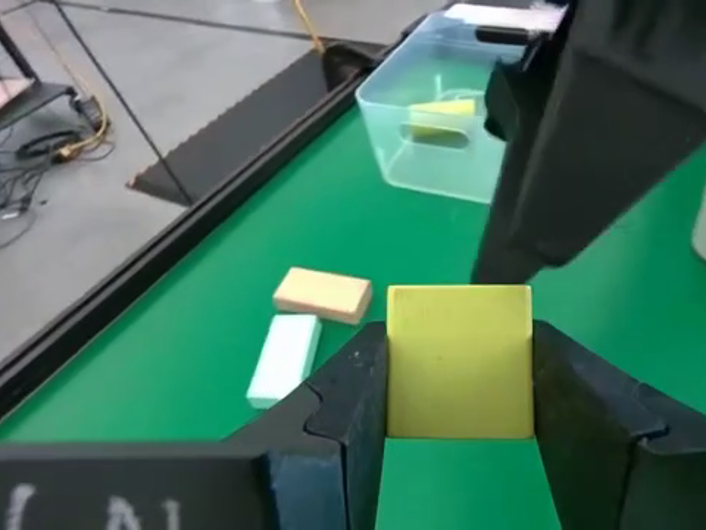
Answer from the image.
[request] After rotating the image a quarter turn to the right, would the mint block @ 286,358 sit below or above the yellow block @ 461,361? Format: JSON
[reply] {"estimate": "above"}
[request] Would pushing the tan block @ 322,295 away from the yellow block @ 461,361 send it rightward in this image? Format: JSON
[reply] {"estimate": "no"}
[request] Suppose the mint block @ 286,358 and the yellow block @ 461,361 traded spots. Would the mint block @ 286,358 then be nearer the camera than the yellow block @ 461,361? Format: JSON
[reply] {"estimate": "yes"}
[request] With fake shallow focus locked on the nearest part of the scene, which of the tan block @ 322,295 or the yellow block @ 461,361 would look softer? Format: JSON
[reply] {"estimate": "the tan block"}
